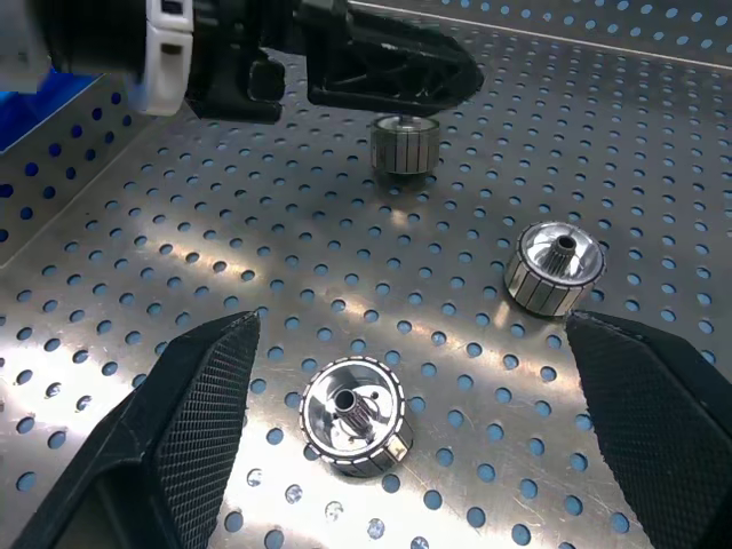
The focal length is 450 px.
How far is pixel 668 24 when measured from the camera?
0.323 m

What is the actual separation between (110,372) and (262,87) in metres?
0.135

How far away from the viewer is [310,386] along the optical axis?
0.541 feet

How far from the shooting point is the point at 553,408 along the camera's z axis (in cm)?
18.1

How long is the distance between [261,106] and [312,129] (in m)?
0.132

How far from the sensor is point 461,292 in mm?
214

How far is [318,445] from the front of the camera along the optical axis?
15.1 cm

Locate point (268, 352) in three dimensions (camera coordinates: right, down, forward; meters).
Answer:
(-0.040, 0.034, 0.196)

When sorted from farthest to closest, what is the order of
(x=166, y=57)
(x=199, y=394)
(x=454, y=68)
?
(x=454, y=68) → (x=166, y=57) → (x=199, y=394)

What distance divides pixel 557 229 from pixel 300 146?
0.511ft

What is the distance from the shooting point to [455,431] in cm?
17.6

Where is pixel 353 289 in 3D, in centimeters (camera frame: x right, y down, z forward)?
(-0.3, 0.8, 21.4)

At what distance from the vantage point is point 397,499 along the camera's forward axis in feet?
0.533

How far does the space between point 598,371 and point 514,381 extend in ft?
0.340

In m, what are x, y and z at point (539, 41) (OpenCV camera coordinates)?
(0.138, -0.178, 0.344)

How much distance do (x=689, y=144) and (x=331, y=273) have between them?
0.236m

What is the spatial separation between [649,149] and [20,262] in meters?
0.356

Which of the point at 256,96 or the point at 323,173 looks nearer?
the point at 256,96

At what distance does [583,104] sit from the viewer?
11.64 inches

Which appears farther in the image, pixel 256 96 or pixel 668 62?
pixel 668 62

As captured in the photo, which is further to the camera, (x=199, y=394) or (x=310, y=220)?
(x=310, y=220)

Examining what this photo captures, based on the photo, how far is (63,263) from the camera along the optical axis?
0.734ft

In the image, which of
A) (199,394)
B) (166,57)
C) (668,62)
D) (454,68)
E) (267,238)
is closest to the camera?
(199,394)
